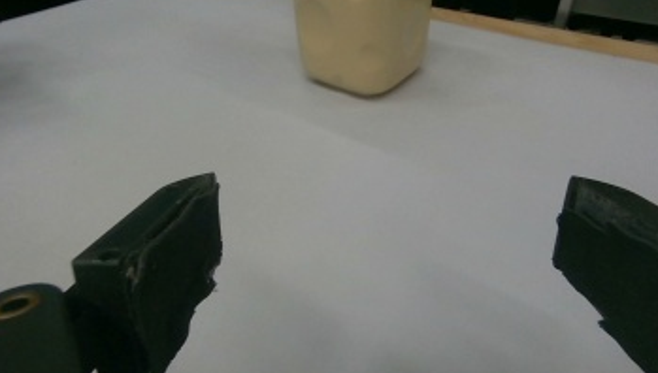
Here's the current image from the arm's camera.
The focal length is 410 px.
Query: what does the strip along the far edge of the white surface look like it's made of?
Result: light-coloured wood
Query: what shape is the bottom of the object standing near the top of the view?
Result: squarish with rounded corners
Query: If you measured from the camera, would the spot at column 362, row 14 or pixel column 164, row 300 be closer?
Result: pixel column 164, row 300
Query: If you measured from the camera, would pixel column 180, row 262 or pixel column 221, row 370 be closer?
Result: pixel column 180, row 262
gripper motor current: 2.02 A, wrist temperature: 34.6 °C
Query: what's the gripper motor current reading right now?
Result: 2.02 A
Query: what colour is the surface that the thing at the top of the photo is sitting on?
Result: white
